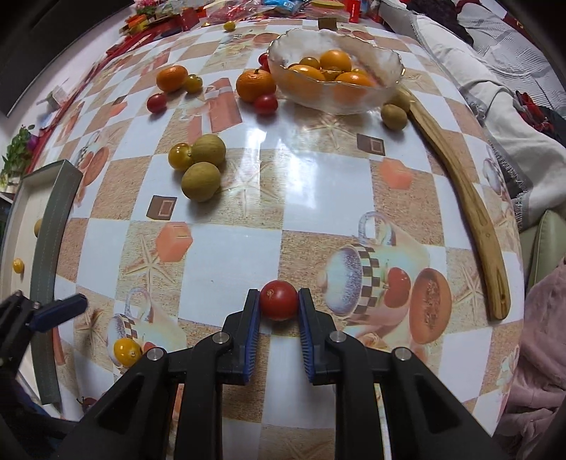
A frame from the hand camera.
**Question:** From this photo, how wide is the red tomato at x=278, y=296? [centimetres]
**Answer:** 2.0 cm

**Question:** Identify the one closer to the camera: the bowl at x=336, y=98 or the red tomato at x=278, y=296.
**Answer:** The red tomato

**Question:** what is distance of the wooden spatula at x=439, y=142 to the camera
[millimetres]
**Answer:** 145 mm

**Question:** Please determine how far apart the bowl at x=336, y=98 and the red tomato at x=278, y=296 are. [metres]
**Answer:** 0.143 m

